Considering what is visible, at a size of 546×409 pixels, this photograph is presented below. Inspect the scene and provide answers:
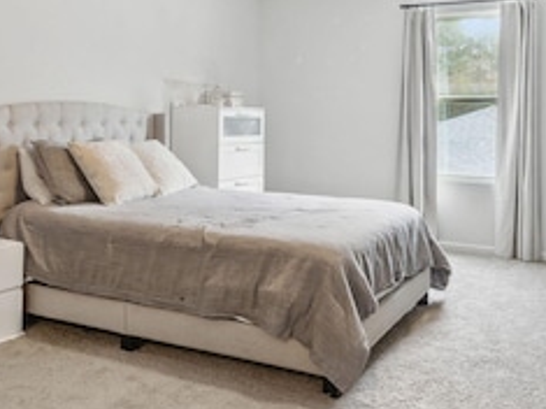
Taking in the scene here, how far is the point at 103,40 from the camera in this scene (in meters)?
4.66

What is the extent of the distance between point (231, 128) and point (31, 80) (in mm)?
1817

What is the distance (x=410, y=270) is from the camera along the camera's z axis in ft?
12.6

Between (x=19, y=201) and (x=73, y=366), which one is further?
(x=19, y=201)

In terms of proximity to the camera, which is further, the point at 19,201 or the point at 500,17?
the point at 500,17

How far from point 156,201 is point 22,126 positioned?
0.95 metres

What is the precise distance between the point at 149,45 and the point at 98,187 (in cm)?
167

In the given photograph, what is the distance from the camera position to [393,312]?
364cm

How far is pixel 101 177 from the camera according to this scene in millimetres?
3983

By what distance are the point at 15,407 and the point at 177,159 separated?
266 centimetres

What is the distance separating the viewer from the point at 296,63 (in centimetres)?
658

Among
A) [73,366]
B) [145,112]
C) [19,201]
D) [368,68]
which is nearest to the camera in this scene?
[73,366]

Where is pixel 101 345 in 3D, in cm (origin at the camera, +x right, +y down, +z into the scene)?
(-90, 71, 346)

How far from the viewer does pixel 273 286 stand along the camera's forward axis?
9.80 ft

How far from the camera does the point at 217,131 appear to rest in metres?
5.26

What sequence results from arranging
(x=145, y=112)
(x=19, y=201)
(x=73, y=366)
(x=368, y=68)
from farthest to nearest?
(x=368, y=68)
(x=145, y=112)
(x=19, y=201)
(x=73, y=366)

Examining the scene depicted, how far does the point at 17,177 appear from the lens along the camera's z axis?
12.8 feet

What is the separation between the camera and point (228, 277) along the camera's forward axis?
3.09 metres

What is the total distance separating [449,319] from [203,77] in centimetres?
304

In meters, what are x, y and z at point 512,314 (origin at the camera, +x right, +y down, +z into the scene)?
(1.43, 0.64, 4.19)

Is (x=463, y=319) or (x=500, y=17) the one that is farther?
(x=500, y=17)

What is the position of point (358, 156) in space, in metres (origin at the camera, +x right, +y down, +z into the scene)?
(0.80, -0.48, 6.39)

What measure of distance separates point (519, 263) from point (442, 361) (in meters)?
2.55
